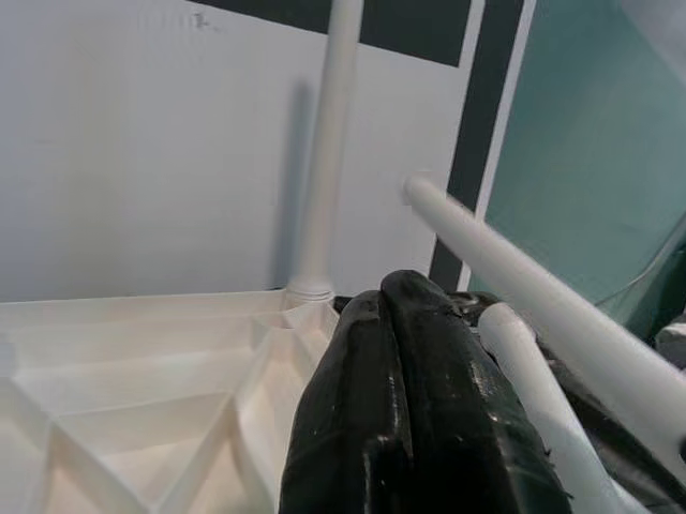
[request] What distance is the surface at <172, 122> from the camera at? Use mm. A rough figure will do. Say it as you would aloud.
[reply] four hundred forty-four millimetres
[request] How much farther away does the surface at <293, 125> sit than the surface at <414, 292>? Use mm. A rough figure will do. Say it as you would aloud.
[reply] four hundred two millimetres
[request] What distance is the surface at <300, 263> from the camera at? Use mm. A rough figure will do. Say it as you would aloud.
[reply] three hundred seventy millimetres
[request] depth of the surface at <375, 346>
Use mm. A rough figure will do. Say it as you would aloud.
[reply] seventy-one millimetres
